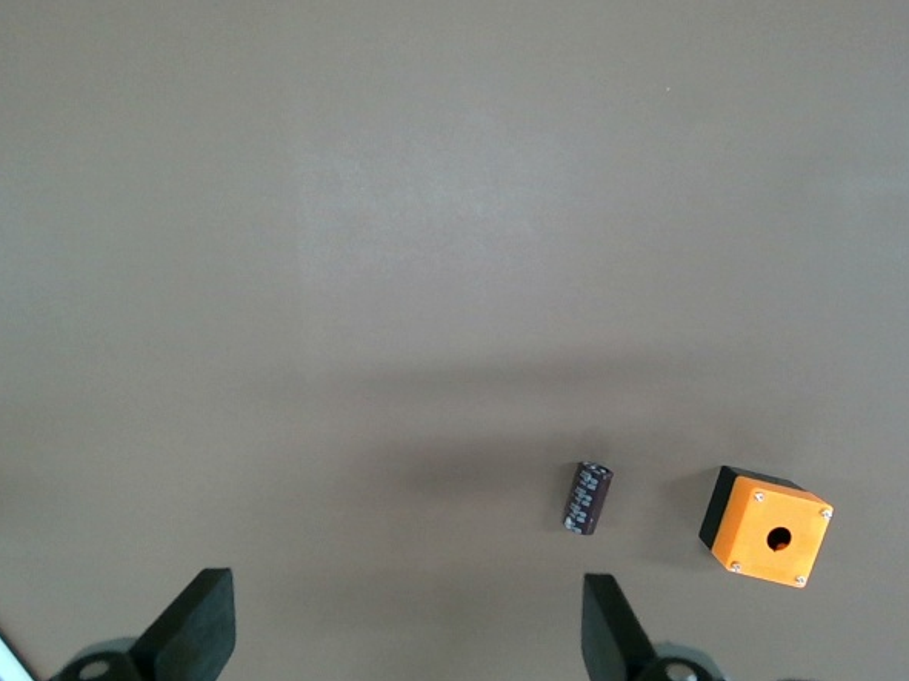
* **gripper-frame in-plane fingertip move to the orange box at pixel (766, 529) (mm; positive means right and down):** (+281, +113)
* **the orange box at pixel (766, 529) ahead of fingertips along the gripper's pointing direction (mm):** 325
